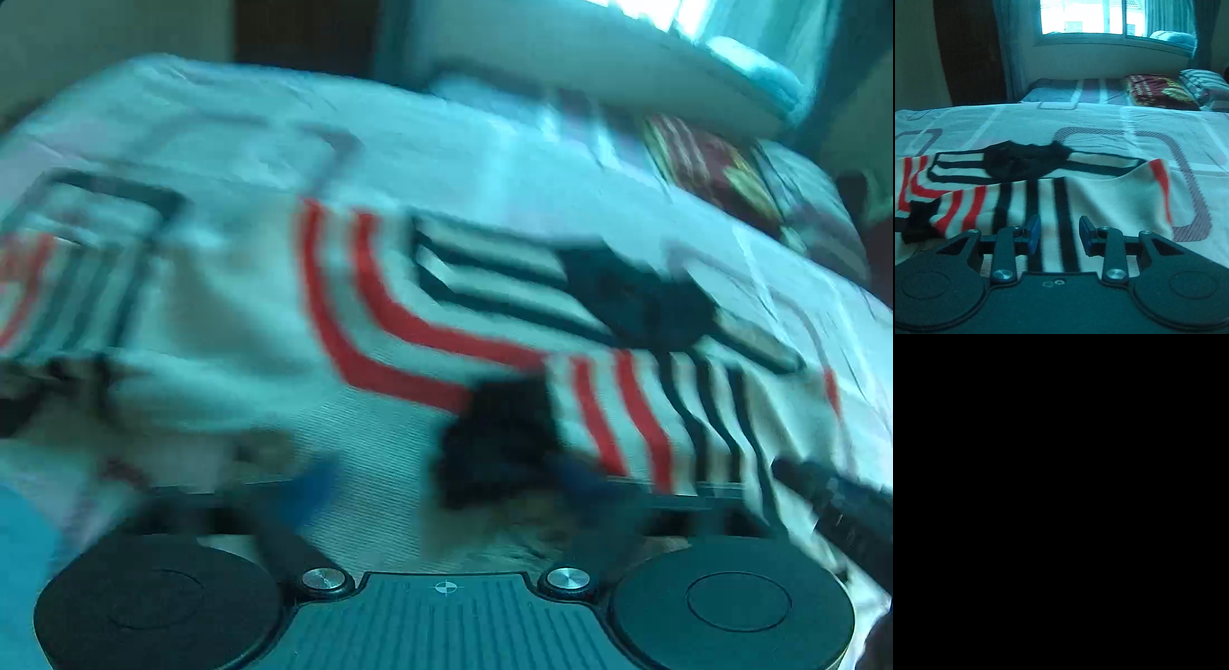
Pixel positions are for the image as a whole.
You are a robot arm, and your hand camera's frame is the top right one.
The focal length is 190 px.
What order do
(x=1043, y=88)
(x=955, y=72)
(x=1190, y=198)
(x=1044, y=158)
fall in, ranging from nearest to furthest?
(x=1190, y=198)
(x=1044, y=158)
(x=1043, y=88)
(x=955, y=72)

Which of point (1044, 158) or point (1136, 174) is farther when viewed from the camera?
point (1044, 158)

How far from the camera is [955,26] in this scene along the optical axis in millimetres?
1488

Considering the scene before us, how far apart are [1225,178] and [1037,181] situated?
33.5cm

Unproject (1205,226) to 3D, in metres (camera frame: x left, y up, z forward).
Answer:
(-0.194, -0.078, 0.196)

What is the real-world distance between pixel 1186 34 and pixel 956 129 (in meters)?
2.572

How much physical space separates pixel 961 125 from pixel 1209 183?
0.578 metres

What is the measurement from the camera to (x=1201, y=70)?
122.1cm

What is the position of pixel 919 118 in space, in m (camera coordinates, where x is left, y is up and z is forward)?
(0.539, 0.192, 0.563)

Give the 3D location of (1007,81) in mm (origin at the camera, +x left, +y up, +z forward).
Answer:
(565, 884, 1779)

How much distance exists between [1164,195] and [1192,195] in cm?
7.7

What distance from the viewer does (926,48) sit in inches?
59.96

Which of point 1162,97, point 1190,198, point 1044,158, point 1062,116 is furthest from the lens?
point 1162,97

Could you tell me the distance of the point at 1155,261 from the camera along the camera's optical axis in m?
0.059

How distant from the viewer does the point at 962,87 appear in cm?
199.5

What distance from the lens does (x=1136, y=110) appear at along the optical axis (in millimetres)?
459

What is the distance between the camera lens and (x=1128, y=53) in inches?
60.67

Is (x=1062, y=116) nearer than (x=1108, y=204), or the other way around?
(x=1108, y=204)

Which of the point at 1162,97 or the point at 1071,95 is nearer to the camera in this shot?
the point at 1162,97

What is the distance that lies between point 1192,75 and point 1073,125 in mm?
1512

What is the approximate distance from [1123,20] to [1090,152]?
183.5 cm

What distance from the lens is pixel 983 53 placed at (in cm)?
170.6

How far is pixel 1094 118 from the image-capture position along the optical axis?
435 millimetres
